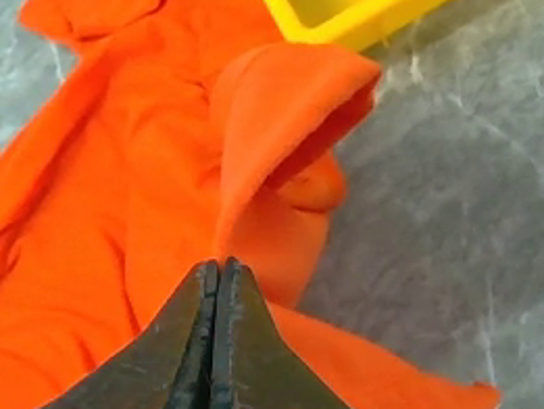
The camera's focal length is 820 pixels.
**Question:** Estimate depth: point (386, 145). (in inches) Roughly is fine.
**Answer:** about 20 in

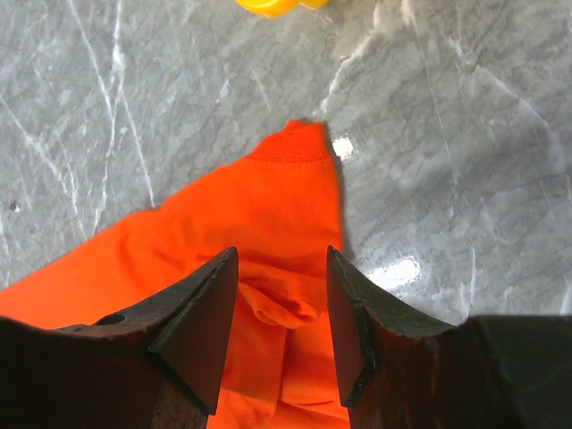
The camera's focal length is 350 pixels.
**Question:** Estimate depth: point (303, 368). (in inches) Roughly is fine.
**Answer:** about 9 in

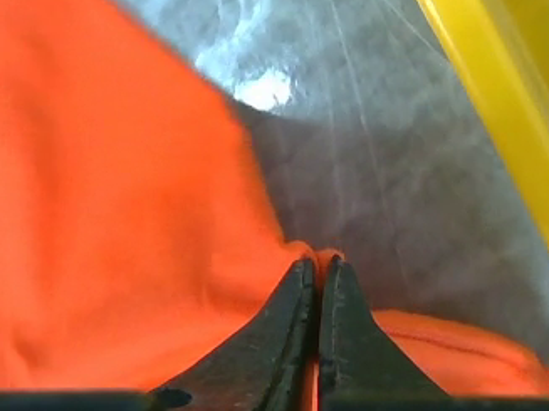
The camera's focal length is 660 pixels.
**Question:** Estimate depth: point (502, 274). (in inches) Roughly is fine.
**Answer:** about 9 in

